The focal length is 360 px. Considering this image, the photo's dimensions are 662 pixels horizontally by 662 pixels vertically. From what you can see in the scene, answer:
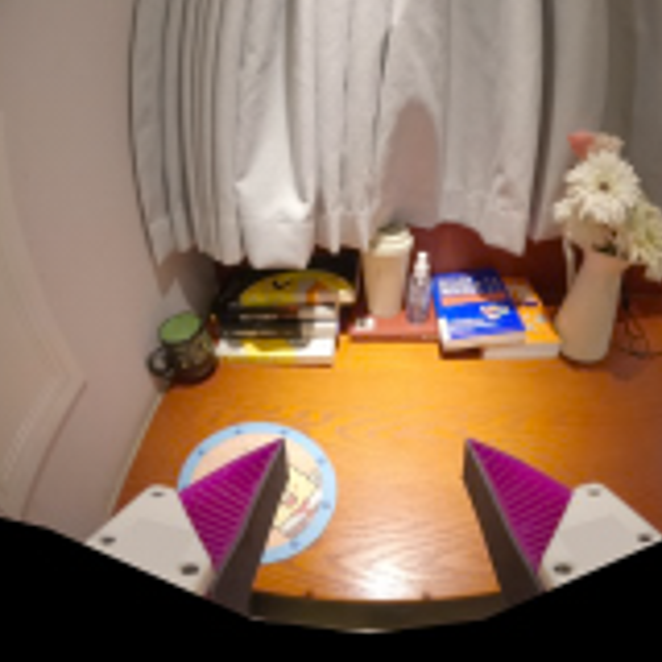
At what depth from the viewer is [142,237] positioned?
20.11 inches

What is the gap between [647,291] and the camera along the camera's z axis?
0.67 m

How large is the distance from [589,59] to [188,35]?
2.035ft

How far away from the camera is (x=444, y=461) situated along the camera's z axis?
443mm

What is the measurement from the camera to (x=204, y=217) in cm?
50.3

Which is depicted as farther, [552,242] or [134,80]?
[552,242]

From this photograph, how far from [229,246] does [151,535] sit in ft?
1.51

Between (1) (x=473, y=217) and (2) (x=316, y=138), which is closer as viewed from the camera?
(2) (x=316, y=138)

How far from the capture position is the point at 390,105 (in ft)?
1.33

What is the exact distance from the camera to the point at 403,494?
0.41 m

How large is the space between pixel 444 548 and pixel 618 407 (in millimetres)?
377

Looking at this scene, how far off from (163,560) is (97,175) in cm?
48.8

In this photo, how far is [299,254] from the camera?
0.49 metres

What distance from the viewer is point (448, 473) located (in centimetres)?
42.8

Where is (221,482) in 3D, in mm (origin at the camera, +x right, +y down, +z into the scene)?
(-41, 55, 119)

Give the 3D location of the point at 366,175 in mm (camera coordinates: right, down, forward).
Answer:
(45, -213, 465)

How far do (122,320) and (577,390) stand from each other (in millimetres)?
727

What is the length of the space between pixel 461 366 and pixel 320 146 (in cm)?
40.9

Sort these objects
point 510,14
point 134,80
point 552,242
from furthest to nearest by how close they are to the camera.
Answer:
point 552,242
point 134,80
point 510,14

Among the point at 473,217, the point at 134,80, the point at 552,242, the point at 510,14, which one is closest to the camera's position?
the point at 510,14

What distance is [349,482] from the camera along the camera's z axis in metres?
0.44

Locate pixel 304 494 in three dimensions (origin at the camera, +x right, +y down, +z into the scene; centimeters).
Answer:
(-3.8, 20.7, 42.6)

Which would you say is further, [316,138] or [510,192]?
[510,192]
